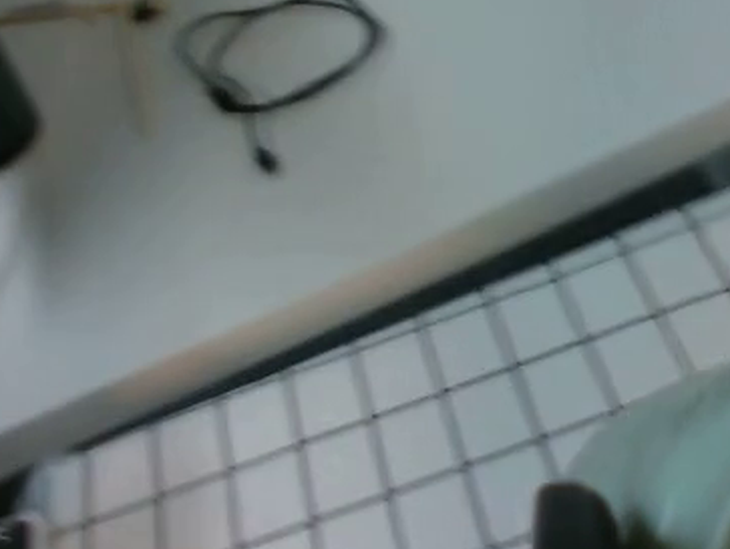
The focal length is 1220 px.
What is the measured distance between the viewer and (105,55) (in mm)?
993

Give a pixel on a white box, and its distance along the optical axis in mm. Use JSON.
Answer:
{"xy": [513, 45], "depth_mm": 815}

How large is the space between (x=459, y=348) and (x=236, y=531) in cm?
14.5

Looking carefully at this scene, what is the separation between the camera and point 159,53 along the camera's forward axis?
966 mm

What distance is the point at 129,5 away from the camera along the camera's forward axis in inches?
40.60

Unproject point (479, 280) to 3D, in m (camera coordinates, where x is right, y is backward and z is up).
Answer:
(0.071, -0.748, -0.004)

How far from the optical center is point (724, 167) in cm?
74.6

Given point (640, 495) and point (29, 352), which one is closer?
point (640, 495)

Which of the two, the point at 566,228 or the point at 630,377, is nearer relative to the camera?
the point at 630,377

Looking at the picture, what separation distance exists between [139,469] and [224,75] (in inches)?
13.94

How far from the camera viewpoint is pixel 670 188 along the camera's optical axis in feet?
2.450

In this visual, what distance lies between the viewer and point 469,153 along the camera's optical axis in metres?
0.755

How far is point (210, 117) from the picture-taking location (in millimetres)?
880

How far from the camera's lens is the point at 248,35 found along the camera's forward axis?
0.941m

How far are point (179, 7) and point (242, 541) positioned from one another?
538 mm

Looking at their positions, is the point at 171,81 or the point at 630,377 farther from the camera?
the point at 171,81

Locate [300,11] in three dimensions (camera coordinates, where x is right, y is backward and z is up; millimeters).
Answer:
(-49, -939, 202)

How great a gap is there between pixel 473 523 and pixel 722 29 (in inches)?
14.64
